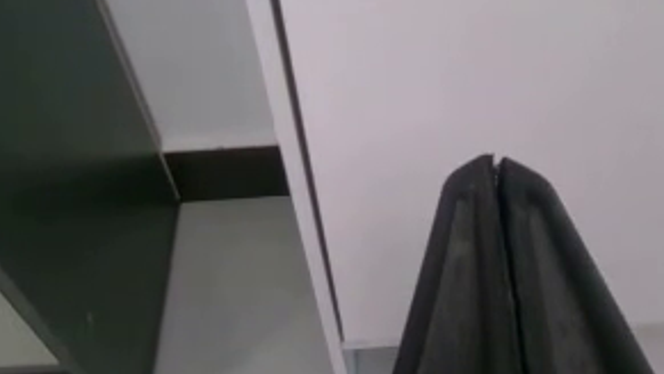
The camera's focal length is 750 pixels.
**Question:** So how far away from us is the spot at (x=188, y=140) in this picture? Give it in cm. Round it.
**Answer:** 65 cm

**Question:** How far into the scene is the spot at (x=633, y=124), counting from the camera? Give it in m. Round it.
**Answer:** 0.32 m

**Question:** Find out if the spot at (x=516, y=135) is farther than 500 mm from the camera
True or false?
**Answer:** false

